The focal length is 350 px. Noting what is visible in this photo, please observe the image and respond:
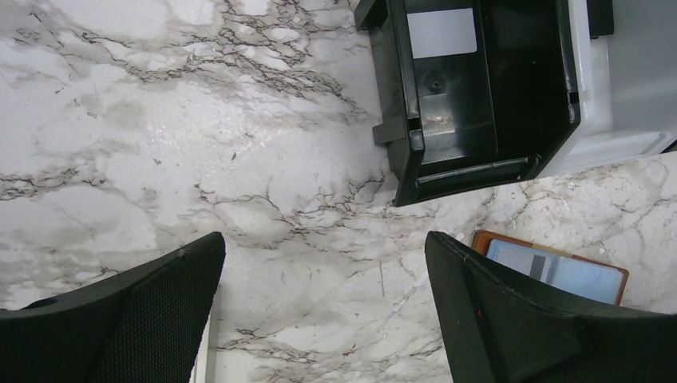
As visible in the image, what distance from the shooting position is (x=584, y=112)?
22.5 centimetres

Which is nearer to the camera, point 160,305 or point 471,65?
point 160,305

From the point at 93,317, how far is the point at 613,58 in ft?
1.336

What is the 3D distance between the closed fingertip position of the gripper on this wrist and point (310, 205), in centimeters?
13.1

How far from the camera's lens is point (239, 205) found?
0.882 feet

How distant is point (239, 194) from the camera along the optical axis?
10.56 inches

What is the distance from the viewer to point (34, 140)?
0.791 ft

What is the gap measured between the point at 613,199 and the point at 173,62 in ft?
1.327

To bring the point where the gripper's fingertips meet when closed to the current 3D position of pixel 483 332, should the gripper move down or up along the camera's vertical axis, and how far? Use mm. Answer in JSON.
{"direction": "down", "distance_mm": 18}

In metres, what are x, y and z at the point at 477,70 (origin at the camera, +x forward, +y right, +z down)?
(0.291, 0.115, -0.106)

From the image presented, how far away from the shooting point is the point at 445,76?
287mm

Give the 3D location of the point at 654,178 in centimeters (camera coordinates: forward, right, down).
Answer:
(33.4, 30.5, -1.7)

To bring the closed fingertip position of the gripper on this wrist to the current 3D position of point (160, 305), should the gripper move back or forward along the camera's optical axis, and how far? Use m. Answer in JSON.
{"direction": "back", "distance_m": 0.054}

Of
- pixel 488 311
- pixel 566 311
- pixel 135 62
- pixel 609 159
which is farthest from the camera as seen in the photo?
pixel 609 159

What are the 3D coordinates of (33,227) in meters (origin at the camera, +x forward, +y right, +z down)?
(0.245, -0.221, 0.022)

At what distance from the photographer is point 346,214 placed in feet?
0.933

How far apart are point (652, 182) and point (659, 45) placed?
0.435 feet

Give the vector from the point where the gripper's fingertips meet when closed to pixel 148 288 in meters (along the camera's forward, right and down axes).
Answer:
(-0.060, -0.043, 0.006)

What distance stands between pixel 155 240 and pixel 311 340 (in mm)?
148

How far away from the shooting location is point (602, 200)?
0.326m

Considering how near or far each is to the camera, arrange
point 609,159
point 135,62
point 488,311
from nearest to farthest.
point 488,311 < point 135,62 < point 609,159

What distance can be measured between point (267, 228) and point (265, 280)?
42 mm

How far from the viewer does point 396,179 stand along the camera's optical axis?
28.9cm

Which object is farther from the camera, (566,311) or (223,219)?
(223,219)

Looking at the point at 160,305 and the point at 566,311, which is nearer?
the point at 566,311

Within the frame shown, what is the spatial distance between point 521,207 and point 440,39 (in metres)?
0.164

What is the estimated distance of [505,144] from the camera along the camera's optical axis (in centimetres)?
29.0
